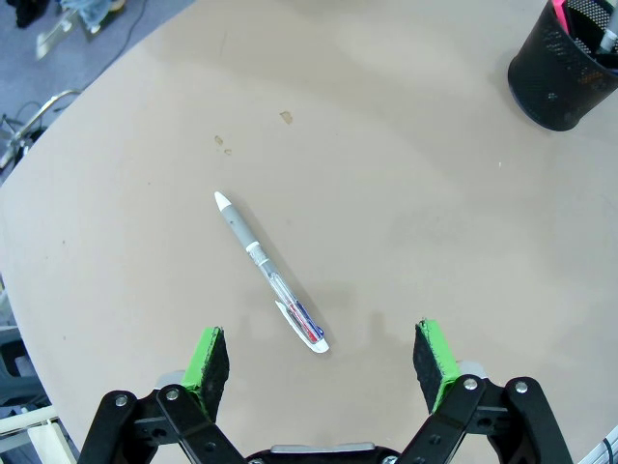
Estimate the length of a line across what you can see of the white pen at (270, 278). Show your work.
True span ≈ 13.6 cm
Opposite edges: (215, 199), (323, 352)
Span in the image = √((323 − 215)² + (352 − 199)²) = 187 px
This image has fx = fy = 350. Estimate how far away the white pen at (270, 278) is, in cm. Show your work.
Depth = focal length × true span / span in the image = 350 × 13.6 / 187 = 25.5 cm
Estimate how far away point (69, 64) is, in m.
1.42
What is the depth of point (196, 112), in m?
0.28
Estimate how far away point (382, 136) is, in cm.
25.0
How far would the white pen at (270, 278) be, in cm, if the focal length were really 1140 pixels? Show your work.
Depth = focal length × true span / span in the image = 1140 × 13.6 / 187 = 82.9 cm
